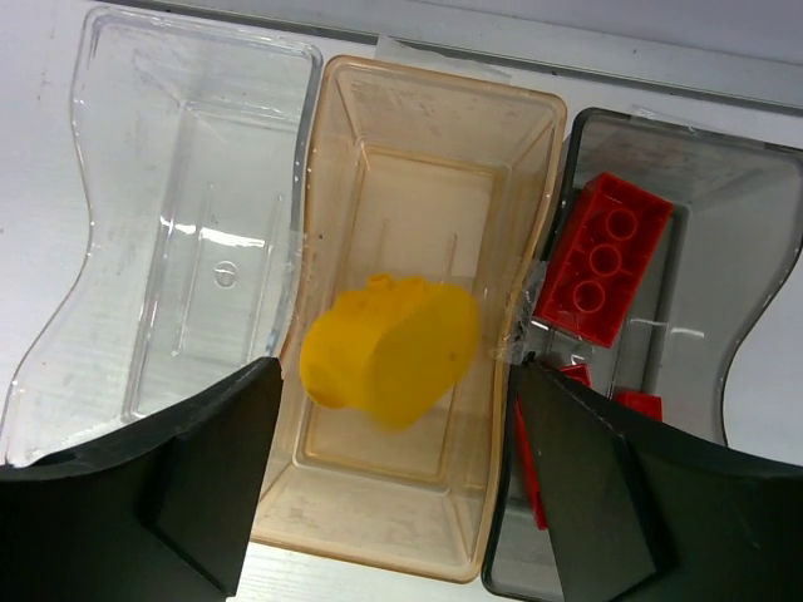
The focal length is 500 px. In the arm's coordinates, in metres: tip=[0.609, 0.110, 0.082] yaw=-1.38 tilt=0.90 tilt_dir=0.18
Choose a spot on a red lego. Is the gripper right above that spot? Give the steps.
Red lego: pixel (617, 220)
Going straight down, the gripper lands at: (397, 362)
Offset right in the image ≈ 0.089 m
Offset up in the image ≈ 0.054 m
Image right, in the arm's axes = (cos(yaw), sin(yaw)) = (cos(-1.38), sin(-1.38)) = (0.190, -0.982)
Image up, in the arm's axes = (-sin(yaw), cos(yaw)) = (0.982, 0.190)
Move = offset right · image right + offset up · image up = 0.089 · (0.190, -0.982) + 0.054 · (0.982, 0.190) = (0.070, -0.077) m
New position = tip + move = (0.609, 0.110) + (0.070, -0.077) = (0.679, 0.033) m
Length of the move = √(0.070² + (-0.077)²) = 0.104 m
Lined up (within 0.02 m)? 0.104 ≥ 0.02, so no
